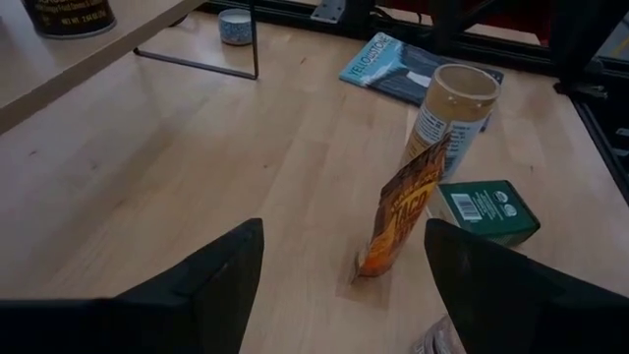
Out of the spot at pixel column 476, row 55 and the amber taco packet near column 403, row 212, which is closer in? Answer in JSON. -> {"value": "amber taco packet near column 403, row 212"}
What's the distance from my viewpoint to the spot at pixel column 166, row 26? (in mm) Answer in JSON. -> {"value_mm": 252}
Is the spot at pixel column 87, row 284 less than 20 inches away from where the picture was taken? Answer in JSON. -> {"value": true}
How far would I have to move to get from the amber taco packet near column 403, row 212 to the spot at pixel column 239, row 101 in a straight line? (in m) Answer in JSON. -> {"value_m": 0.288}
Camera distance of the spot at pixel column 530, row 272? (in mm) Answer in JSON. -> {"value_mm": 68}
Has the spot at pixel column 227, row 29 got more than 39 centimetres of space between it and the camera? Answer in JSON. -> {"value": true}
